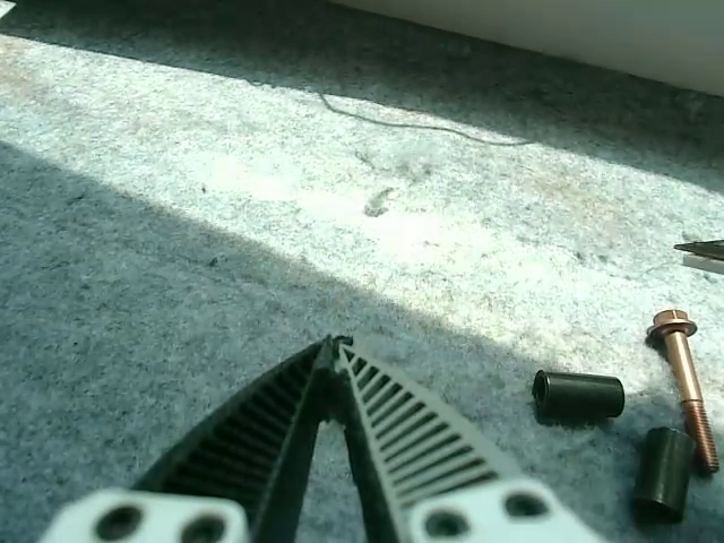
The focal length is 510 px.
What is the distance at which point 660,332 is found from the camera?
0.25 m

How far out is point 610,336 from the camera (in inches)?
10.16

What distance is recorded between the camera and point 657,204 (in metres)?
0.32

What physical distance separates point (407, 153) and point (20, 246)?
225 millimetres

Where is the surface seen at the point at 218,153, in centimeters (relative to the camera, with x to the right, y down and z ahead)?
(-8.8, -7.3, 31.5)

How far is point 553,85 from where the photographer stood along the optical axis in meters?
0.40

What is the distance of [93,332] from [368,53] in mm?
287

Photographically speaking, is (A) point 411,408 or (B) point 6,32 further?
(B) point 6,32

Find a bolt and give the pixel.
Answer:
(686,385)

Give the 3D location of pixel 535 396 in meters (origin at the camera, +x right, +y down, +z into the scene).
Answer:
(0.079, 0.057, 0.233)

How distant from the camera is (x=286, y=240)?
0.908ft

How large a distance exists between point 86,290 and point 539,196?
0.26 m

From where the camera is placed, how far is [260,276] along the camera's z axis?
0.856 feet

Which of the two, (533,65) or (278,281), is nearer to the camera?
(278,281)

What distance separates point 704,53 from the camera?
389 millimetres

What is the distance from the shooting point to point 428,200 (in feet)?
1.00

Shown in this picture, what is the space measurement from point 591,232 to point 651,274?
0.129ft
